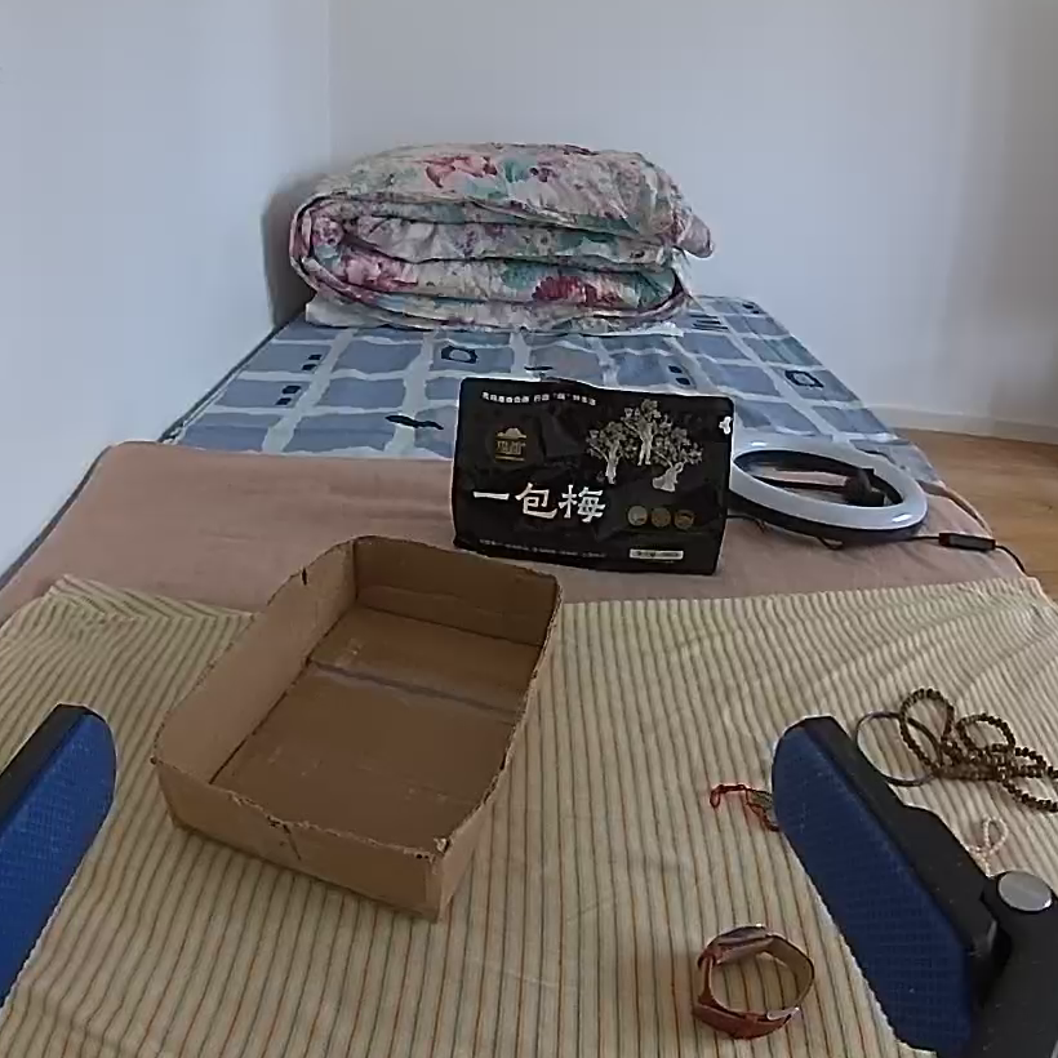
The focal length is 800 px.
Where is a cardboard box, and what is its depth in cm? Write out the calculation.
Pixel: (343, 746)
Opposite edges: (221, 657), (508, 753)
Apparent size = sqrt((508 - 221)**2 + (753 - 657)**2) = 303 px
Physical size ~ 18.4 cm
Depth = focal length * physical size / apparent size = 800 * 18.4 / 303 = 48.6 cm
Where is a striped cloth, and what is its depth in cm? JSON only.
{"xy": [250, 1054], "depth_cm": 28.8}
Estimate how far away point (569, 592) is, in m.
0.640
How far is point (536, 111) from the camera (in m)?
1.659
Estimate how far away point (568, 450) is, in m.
0.663
